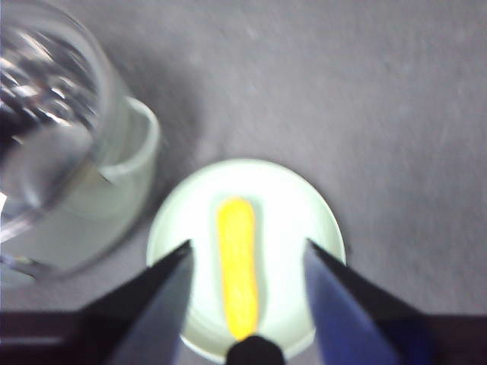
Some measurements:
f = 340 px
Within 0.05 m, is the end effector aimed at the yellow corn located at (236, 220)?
no
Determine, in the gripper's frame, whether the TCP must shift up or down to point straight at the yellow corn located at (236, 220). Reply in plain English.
To aim directly at the yellow corn located at (236, 220), the end effector must shift, in its own frame, down.
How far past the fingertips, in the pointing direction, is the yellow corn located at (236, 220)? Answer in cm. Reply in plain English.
The gripper's remaining advance to be level with the yellow corn located at (236, 220) is 20 cm.
